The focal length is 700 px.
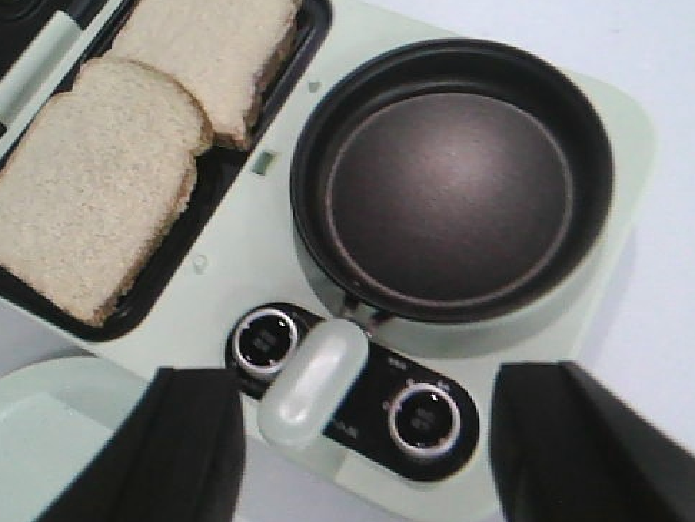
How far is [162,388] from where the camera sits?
0.105 metres

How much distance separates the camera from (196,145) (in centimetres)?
37.3

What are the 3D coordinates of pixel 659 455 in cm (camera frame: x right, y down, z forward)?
(3.5, 2.2, 8.1)

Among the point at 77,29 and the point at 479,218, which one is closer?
the point at 479,218

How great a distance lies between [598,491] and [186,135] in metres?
0.327

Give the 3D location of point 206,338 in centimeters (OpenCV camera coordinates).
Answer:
(-7.2, 3.9, 36.1)

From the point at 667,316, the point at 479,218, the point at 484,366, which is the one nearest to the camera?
the point at 484,366

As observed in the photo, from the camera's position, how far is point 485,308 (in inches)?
13.31

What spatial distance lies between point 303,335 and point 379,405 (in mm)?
49

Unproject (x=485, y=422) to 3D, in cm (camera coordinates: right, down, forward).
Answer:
(6.4, 7.4, 32.9)

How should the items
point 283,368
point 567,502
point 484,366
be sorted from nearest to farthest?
point 567,502 < point 283,368 < point 484,366

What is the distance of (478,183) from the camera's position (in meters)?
0.377

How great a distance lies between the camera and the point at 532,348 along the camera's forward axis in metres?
0.339

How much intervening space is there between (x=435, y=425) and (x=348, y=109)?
0.179 m

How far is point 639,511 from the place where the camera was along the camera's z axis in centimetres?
7.7

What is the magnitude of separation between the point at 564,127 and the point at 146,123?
223 millimetres

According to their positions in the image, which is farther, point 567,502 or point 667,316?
point 667,316

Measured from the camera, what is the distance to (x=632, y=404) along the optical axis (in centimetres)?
38.2

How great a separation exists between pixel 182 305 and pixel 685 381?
27.1cm

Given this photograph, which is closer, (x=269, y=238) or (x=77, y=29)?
(x=269, y=238)

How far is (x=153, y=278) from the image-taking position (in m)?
0.376

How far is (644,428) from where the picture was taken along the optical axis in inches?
3.42
